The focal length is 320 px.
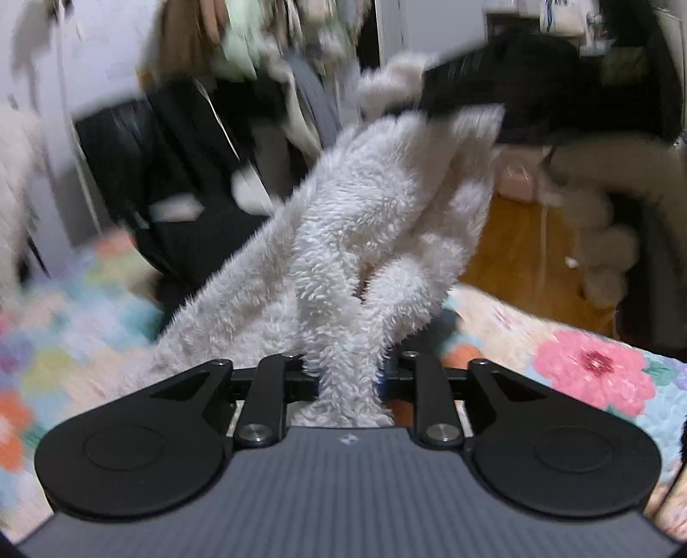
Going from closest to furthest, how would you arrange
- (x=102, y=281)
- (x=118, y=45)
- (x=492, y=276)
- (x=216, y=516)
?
(x=216, y=516) → (x=102, y=281) → (x=118, y=45) → (x=492, y=276)

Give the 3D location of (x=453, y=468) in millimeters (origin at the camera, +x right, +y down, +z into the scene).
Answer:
(20, 38, 50)

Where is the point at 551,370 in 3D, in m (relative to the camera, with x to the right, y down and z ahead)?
(0.224, 0.114, 0.288)

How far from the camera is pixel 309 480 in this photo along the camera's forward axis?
1.92 inches

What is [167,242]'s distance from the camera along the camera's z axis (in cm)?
43.0

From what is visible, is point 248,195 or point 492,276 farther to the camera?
point 492,276

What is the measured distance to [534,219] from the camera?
202.3cm

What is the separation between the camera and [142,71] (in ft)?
3.375

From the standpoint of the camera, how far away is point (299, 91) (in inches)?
51.73

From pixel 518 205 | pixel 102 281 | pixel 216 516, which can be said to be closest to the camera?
pixel 216 516

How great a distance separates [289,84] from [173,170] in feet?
2.134

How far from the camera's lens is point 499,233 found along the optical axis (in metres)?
1.883

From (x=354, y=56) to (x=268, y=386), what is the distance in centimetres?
251.8

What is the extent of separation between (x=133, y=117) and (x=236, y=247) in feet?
3.024

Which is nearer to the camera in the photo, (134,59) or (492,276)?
(134,59)

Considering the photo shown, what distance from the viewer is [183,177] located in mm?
1045

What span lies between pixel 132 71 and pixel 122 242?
945 millimetres

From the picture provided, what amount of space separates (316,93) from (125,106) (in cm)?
89.4

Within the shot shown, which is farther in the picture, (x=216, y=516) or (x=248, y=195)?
(x=248, y=195)

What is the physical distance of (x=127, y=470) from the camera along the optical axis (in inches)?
1.63

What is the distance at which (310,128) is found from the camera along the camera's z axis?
1.408 meters

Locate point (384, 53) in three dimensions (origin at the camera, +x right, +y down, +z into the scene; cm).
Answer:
(28.2, -164.1, 206.6)

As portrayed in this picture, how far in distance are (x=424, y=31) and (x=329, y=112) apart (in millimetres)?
1694
